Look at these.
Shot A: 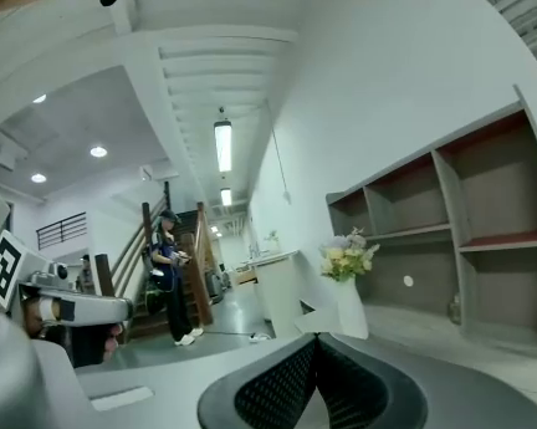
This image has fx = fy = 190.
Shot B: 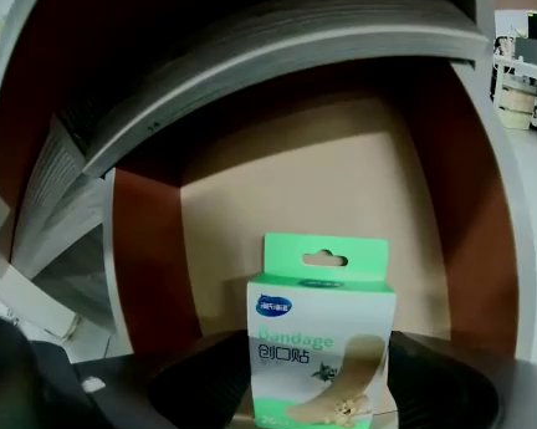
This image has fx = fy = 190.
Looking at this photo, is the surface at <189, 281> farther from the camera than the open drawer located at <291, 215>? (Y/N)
Y.

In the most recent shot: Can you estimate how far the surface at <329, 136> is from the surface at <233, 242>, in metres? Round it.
About 0.1 metres.

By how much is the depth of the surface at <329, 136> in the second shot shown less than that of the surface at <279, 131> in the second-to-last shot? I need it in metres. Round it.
1.8 metres.

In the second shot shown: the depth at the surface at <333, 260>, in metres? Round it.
About 0.1 metres.

